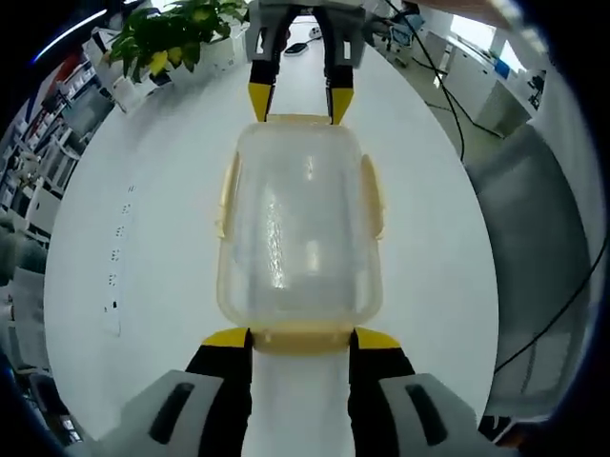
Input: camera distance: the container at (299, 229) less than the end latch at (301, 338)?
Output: Nope
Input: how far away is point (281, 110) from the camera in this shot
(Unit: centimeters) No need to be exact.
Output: About 31 cm
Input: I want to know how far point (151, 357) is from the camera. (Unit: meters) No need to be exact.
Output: About 0.18 m
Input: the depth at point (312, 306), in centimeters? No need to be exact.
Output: About 15 cm
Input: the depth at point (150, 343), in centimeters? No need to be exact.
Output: About 19 cm
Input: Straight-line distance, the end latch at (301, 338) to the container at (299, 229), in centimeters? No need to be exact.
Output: About 9 cm
